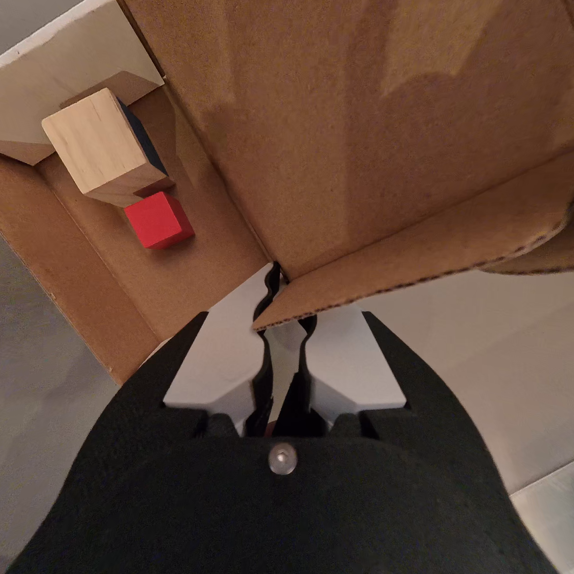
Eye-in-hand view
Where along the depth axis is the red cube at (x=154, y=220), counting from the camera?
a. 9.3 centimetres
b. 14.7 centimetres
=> b.
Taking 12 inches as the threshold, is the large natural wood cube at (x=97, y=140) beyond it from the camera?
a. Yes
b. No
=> b.
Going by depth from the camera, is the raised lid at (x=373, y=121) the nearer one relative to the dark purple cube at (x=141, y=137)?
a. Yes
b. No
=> a.
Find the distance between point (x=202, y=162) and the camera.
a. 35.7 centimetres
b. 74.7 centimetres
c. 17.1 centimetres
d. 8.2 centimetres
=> c.
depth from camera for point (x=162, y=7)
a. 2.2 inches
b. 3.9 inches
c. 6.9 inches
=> b.
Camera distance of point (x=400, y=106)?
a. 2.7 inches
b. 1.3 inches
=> a.
